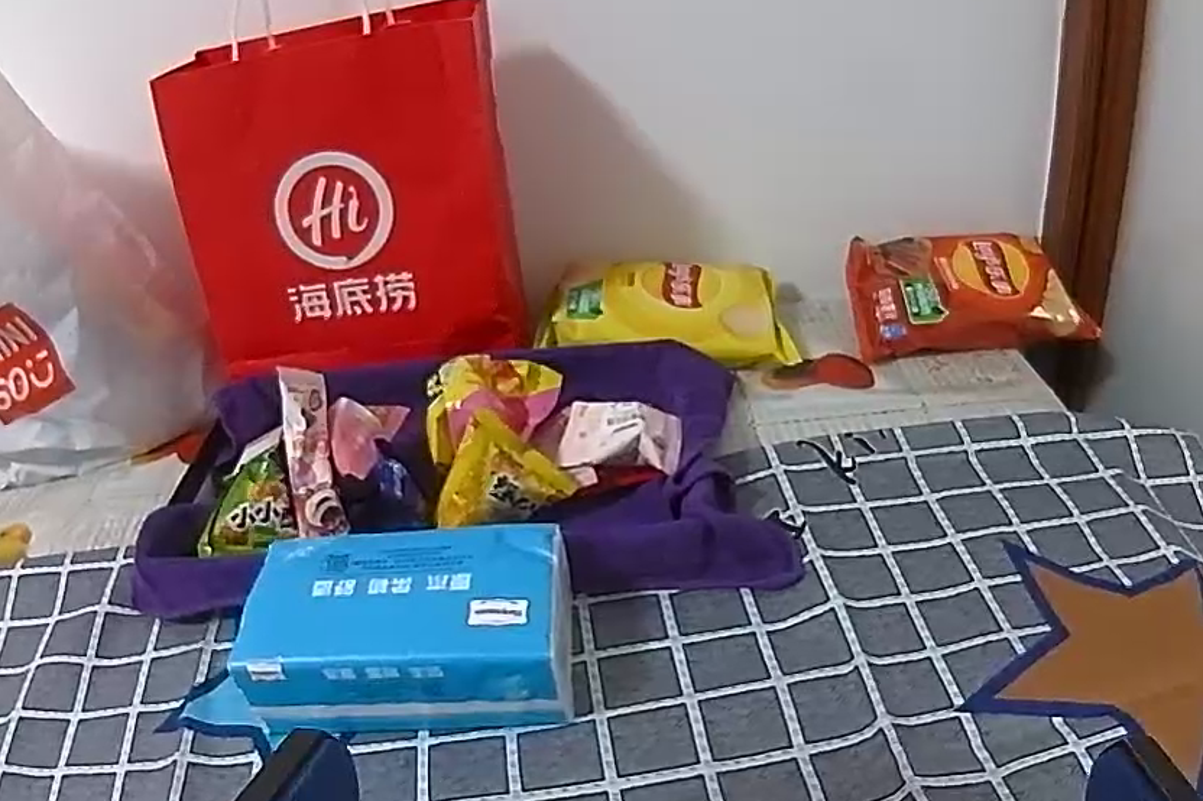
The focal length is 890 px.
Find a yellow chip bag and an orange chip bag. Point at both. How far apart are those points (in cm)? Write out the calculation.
Yellow chip bag: at (717, 310), depth ≈ 64.5 cm
Orange chip bag: at (926, 289), depth ≈ 66.7 cm
Offset across the image ≈ 16.2 cm
Depth offset = 66.7 - 64.5 = 2.2 cm
Total distance = √(offset across the image² + depth offset²) = √(16.2² + 2.2²) = 16.3 cm
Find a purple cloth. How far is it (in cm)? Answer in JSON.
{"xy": [670, 531], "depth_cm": 45.1}
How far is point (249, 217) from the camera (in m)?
0.519
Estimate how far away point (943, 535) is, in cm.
49.8
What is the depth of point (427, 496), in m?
0.509
